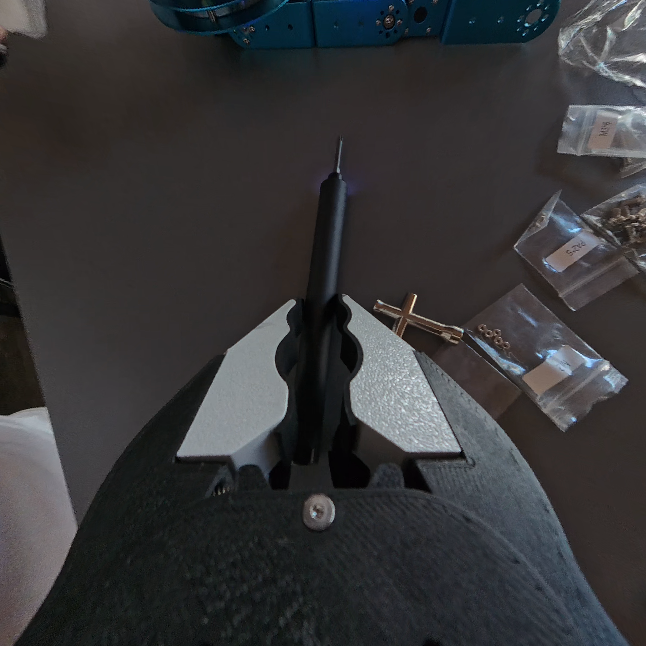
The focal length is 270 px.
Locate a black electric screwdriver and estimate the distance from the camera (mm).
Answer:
(328, 244), 151 mm

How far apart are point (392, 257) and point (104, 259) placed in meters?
0.187

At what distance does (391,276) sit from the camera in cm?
15.5

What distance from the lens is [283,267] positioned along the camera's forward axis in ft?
0.537

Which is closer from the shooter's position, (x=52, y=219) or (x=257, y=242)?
(x=257, y=242)

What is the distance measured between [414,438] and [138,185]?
0.766ft

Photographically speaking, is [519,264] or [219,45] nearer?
[519,264]

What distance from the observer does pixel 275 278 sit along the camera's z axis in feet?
0.534

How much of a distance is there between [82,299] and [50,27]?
274 mm

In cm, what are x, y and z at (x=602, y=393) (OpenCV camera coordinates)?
(12.8, 3.2, 12.4)

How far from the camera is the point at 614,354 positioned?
0.433 ft

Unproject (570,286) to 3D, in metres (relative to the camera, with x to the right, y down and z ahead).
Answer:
(0.129, -0.019, 0.141)

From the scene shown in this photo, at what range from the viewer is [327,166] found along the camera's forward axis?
177 millimetres

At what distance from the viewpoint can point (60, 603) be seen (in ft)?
0.141

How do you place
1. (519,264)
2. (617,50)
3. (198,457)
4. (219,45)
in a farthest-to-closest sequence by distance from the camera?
(219,45) → (617,50) → (519,264) → (198,457)

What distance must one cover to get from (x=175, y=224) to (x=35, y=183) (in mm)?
125

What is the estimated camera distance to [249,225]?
0.173 meters

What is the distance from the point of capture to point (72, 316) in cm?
17.2

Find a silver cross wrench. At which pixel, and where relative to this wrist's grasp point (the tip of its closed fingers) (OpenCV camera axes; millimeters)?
[412, 320], offset (48, 12, -13)
